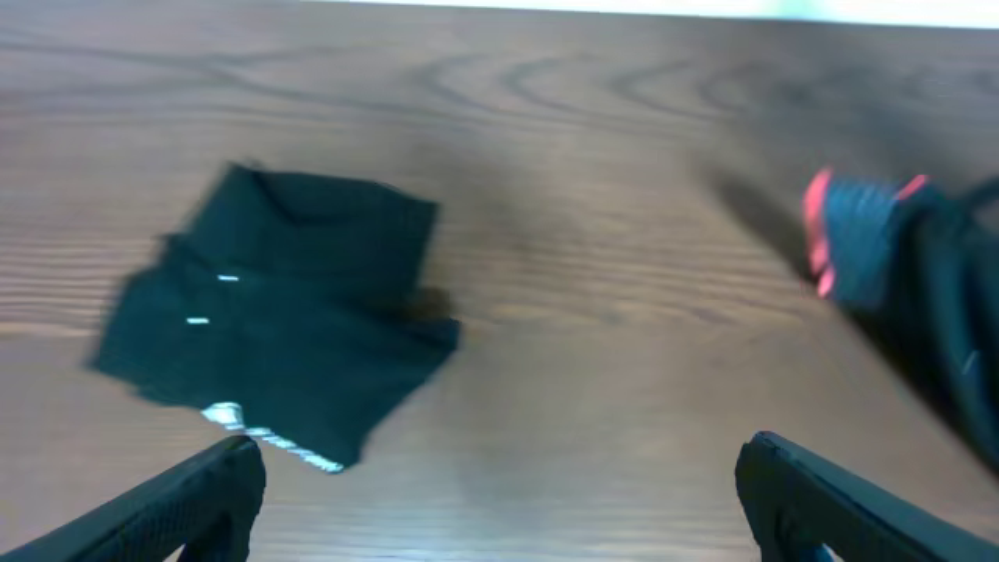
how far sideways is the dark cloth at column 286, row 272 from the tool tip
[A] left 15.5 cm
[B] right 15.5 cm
[A] left 15.5 cm
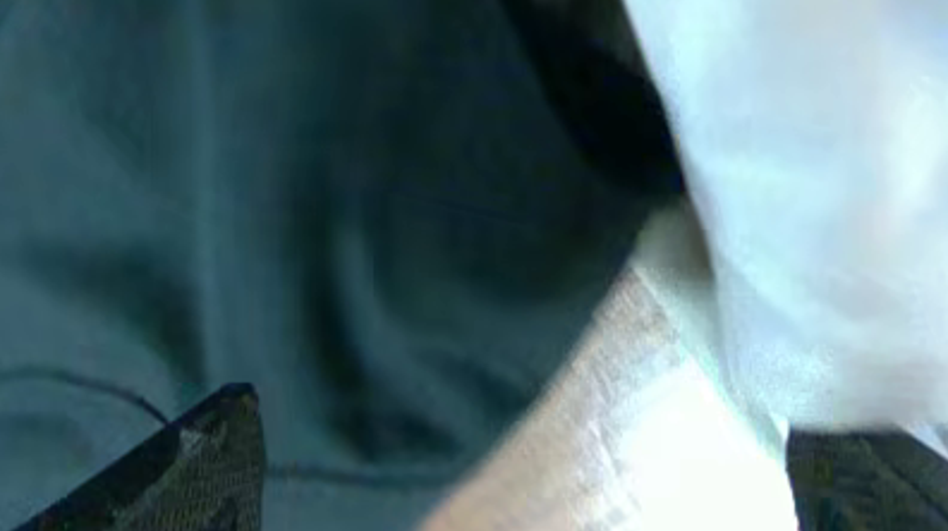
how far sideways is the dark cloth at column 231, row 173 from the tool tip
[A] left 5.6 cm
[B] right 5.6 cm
[A] left 5.6 cm
